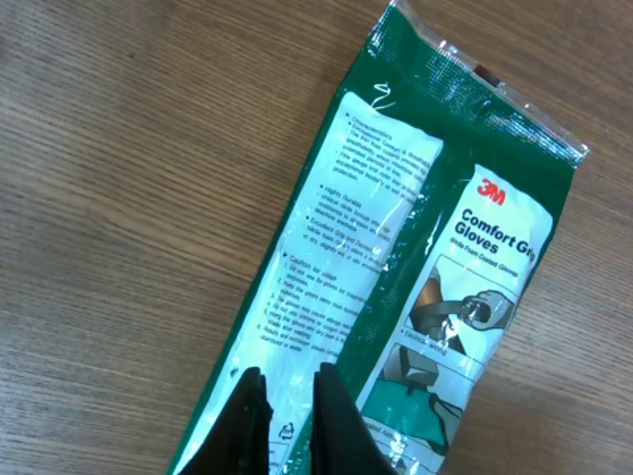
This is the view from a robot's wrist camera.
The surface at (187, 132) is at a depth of 184mm.
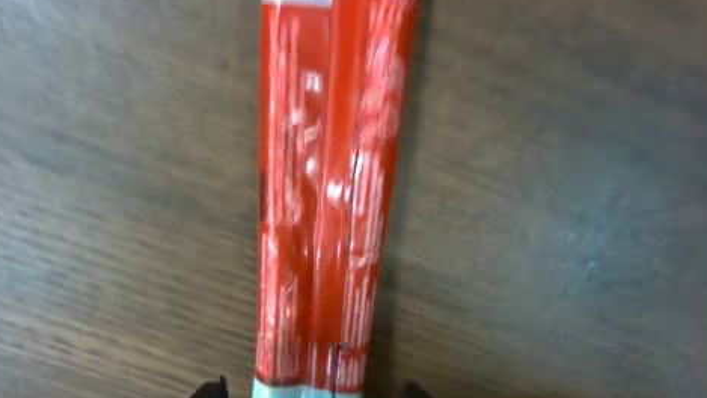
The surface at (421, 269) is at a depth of 119mm.
